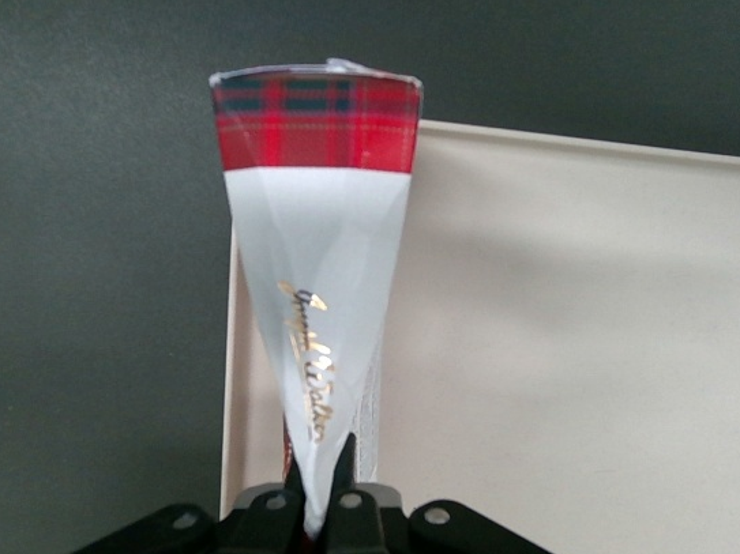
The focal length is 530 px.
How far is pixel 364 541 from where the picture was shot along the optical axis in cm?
9.7

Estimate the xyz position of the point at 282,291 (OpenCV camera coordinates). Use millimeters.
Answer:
(-20, 3, 121)

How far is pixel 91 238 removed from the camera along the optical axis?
0.729 feet

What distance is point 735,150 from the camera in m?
0.244

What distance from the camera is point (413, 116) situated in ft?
0.412

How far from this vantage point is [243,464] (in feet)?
0.822

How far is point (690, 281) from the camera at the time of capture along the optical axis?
254mm

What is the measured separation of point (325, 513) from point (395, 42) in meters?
0.183

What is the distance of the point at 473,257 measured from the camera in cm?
24.1

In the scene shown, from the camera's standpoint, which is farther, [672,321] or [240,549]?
[672,321]

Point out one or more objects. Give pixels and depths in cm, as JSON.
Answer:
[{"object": "red cookie box", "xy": [316, 294], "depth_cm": 12.1}, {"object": "cream tray", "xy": [575, 362], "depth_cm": 25.7}]

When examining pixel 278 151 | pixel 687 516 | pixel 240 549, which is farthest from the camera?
pixel 687 516

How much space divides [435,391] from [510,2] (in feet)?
0.570

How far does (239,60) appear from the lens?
214 millimetres

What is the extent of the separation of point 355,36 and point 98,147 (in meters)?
0.115

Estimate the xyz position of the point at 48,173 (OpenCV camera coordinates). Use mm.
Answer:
(-133, -43, 215)

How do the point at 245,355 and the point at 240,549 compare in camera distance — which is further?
the point at 245,355

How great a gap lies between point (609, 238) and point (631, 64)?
2.99 inches
